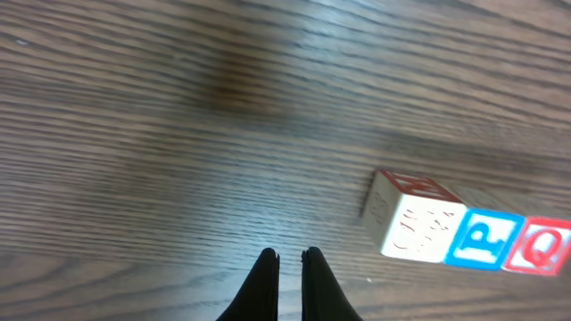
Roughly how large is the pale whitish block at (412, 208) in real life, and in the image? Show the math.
Physical size ≈ 3.8 cm
Edge pixels: (391, 256), (425, 182)
Size in pixels = √((425 − 391)² + (256 − 182)²) = 81 px
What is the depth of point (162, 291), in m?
0.162
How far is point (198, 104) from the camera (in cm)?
13.0
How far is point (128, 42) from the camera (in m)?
0.120
